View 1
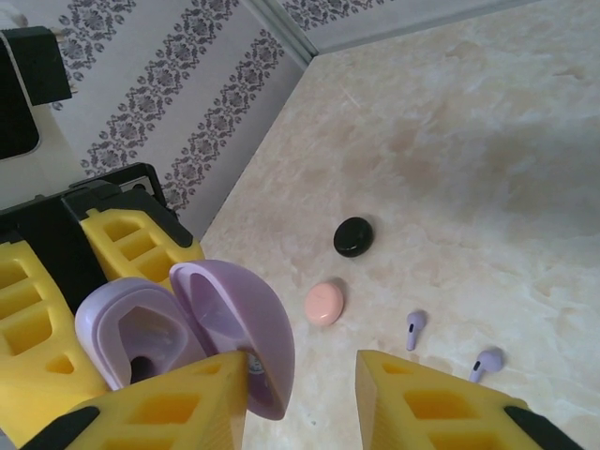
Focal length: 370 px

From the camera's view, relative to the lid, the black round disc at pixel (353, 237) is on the right.
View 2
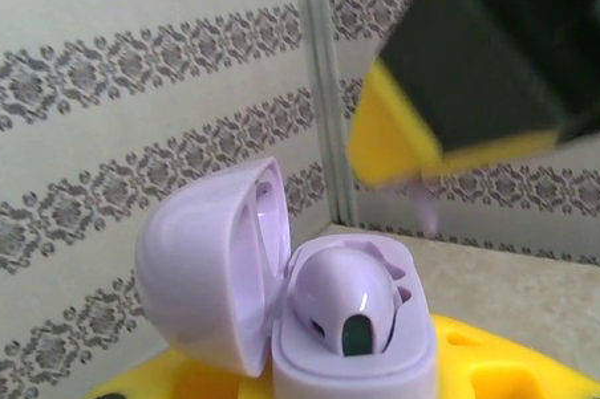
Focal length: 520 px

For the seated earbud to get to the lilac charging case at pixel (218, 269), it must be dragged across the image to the left.
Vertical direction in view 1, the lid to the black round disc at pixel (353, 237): up.
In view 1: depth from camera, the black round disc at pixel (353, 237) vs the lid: farther
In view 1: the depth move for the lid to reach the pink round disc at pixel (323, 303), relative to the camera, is farther
